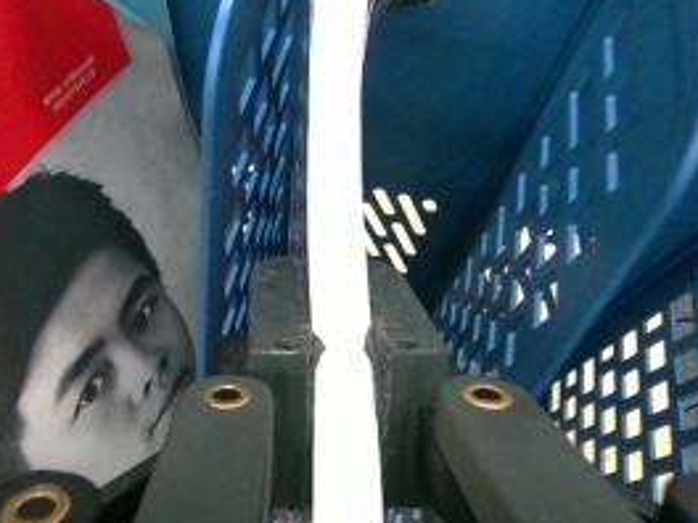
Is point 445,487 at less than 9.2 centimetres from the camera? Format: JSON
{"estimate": true}
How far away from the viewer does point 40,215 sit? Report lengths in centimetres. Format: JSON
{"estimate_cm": 16.3}
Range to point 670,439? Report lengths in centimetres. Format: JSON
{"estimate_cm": 23.0}
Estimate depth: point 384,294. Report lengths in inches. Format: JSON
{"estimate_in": 3.6}
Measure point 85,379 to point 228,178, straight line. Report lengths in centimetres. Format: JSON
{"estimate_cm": 10.8}
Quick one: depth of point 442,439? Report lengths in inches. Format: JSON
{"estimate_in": 2.8}
